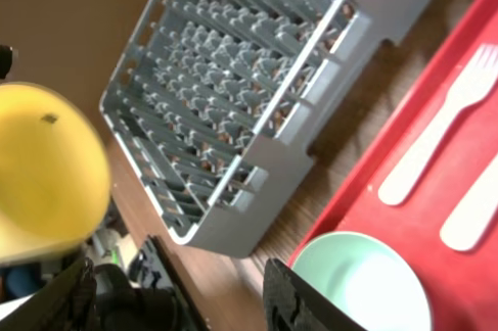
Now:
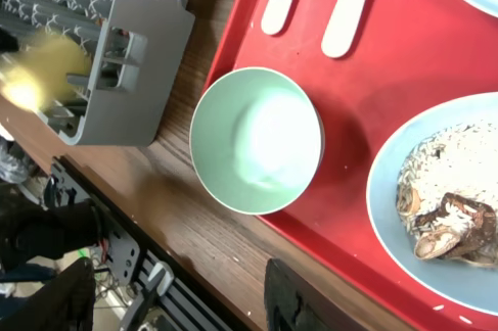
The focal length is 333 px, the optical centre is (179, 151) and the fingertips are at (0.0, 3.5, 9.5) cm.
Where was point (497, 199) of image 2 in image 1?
out of view
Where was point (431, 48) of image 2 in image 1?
out of view
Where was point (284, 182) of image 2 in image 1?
out of view
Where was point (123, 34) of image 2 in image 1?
[249, 166]
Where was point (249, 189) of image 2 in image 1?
out of view
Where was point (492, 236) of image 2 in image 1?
out of view
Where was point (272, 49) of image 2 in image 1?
[386, 217]
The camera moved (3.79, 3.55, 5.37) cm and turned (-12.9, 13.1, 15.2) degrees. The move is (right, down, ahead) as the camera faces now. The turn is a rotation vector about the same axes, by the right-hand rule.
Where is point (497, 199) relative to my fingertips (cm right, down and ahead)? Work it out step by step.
Match in image 1: out of view, so can't triangulate
Estimated depth ~ 19.8 cm
Right of the camera ~ 19.2 cm
Down from the camera ~ 2.9 cm
Offset = (right, down, depth) - fingertips = (19.2, 2.9, 19.8) - (0.0, 3.5, 9.5) = (19.2, -0.6, 10.3) cm
Between the fingers? no
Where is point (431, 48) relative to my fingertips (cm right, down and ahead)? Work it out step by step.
Match in image 1: out of view, so can't triangulate
Estimated depth ~ 22.4 cm
Right of the camera ~ 17.2 cm
Down from the camera ~ -7.1 cm
Offset = (right, down, depth) - fingertips = (17.2, -7.1, 22.4) - (0.0, 3.5, 9.5) = (17.2, -10.6, 12.9) cm
Between the fingers? no
